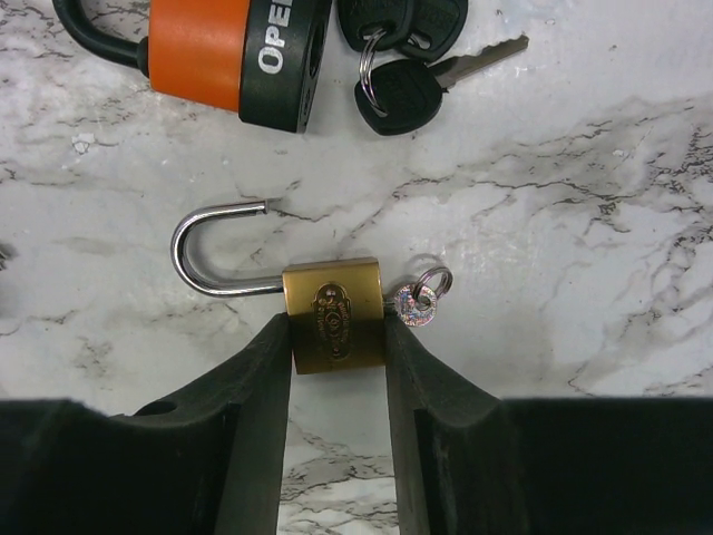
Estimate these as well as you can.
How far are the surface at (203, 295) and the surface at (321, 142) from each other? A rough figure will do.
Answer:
7 centimeters
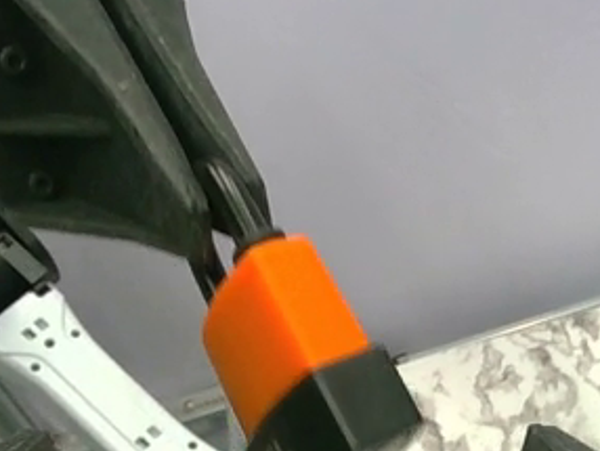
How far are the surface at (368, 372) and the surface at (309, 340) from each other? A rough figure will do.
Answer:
1 centimeter
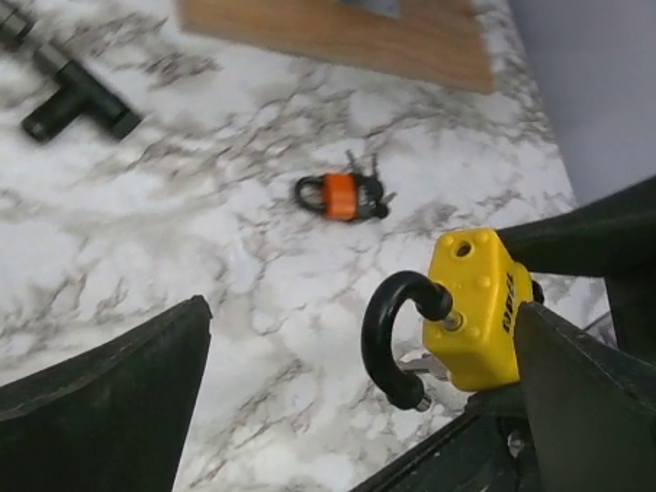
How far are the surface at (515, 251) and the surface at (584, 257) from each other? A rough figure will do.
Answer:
3 centimeters
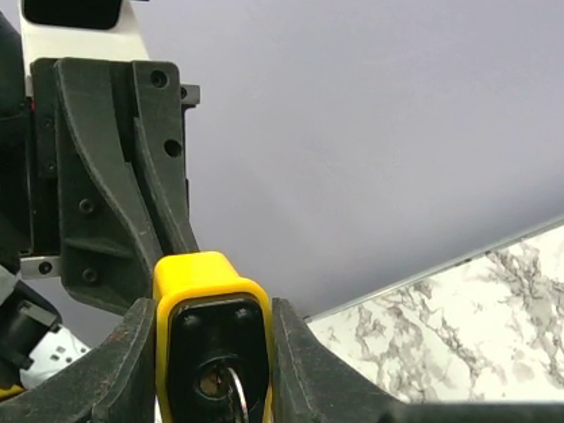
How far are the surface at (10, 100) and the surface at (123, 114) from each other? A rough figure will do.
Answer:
9 centimeters
